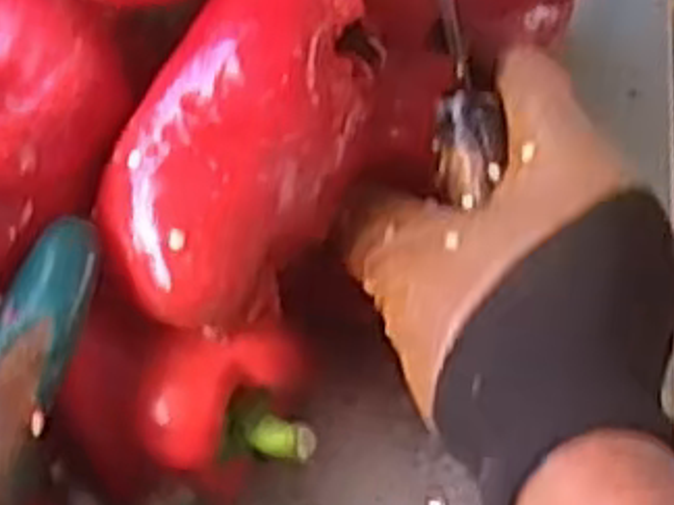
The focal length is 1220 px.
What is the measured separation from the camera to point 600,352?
355 mm

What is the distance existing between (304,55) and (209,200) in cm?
5.2

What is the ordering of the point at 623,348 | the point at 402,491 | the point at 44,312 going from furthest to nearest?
the point at 402,491, the point at 623,348, the point at 44,312

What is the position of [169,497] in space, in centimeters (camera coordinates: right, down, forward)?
(-4.9, 7.3, 35.7)

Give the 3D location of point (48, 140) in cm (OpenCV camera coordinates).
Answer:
(-8.3, -3.2, 34.4)

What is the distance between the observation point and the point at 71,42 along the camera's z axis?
1.167 feet

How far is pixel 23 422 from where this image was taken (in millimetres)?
320

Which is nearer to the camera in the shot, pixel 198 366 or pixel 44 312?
pixel 44 312

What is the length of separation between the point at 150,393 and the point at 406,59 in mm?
141

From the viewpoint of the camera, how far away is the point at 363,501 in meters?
0.423

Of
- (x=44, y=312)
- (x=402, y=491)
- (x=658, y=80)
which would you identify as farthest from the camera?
(x=658, y=80)

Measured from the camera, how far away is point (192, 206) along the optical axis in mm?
344

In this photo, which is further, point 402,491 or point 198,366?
point 402,491

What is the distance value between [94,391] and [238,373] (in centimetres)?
4.5

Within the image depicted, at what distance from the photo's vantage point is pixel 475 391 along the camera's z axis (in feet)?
1.136

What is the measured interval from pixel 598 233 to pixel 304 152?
8.8 cm

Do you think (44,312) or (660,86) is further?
(660,86)

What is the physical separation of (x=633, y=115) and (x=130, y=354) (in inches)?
9.40

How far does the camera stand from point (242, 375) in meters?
0.371

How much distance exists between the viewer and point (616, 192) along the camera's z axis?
363 millimetres

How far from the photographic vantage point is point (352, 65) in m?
0.372

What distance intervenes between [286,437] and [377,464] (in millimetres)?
75

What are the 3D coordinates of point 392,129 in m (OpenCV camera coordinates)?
(0.018, -0.040, 0.404)
